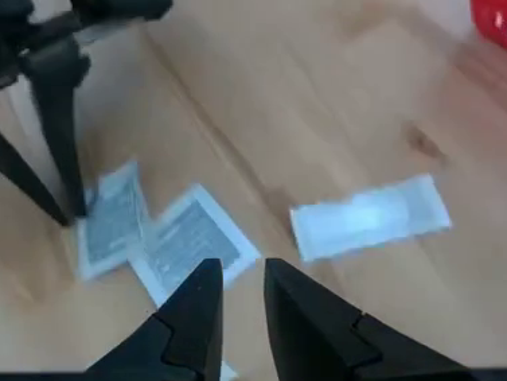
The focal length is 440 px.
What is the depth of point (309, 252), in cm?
18.9
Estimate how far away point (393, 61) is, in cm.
21.3
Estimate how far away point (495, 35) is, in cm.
19.6
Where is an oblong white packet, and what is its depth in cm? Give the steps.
Position in the image: (371, 220)
Opposite edges: (294, 236), (443, 199)
Span in the image = √((443 - 294)² + (236 - 199)²) = 154 px
Actual span ≈ 6.3 cm
Distance from the camera = focal length × actual span / span in the image = 440 × 6.3 / 154 = 18.0 cm
